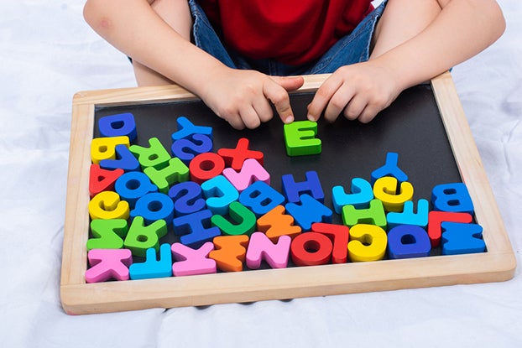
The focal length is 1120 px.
So how far away from us is the foam letter located at (309, 212) in this picture? -> 98.5 cm
Report the longest visible dimension of the foam letter located at (309, 212). -> 4.2 cm
Straight-line distance, the wooden frame located at (272, 277) to the chalkboard located at (336, 164)? -> 15.1 cm
Measure the wooden frame for me, longest side. -> 37.0 cm
Tell me how long the chalkboard is, end to end. -> 38.9 cm
i need the depth for the chalkboard -> 103.9 cm
